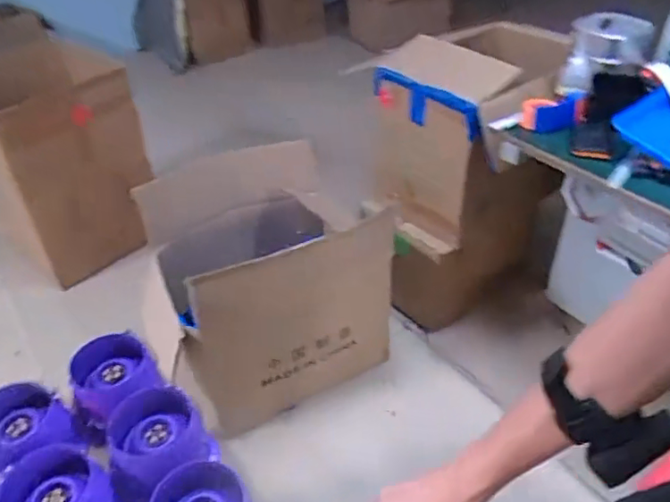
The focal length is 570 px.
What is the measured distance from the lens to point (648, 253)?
1.317 meters

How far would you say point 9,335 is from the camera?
178.4 centimetres

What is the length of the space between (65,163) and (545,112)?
1.437m

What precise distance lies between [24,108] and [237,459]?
1.220 meters

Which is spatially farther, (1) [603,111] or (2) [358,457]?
(2) [358,457]

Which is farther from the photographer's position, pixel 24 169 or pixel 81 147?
pixel 81 147

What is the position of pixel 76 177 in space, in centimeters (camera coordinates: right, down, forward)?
(-82.9, -23.6, 182.8)

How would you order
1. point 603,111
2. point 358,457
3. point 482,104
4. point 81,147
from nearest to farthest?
point 603,111 < point 482,104 < point 358,457 < point 81,147

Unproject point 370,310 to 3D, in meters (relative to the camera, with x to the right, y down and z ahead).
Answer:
(0.089, 0.150, 1.440)

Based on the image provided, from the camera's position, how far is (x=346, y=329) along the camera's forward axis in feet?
4.710

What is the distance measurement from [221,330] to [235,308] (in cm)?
6.6

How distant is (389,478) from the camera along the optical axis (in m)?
1.426

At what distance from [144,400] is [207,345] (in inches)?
18.34

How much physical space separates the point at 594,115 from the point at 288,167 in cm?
75.2

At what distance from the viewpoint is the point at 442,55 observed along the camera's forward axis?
143.3 cm

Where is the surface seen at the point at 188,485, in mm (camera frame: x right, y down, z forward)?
(-187, 298, 724)

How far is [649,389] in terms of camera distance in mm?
381

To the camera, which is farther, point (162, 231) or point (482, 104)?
point (162, 231)

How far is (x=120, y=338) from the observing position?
879mm

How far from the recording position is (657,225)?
1.275 meters

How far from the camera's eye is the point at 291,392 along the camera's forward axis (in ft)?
4.793

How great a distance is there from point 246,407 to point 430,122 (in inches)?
33.76

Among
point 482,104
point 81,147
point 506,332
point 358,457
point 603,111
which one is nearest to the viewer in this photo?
point 603,111
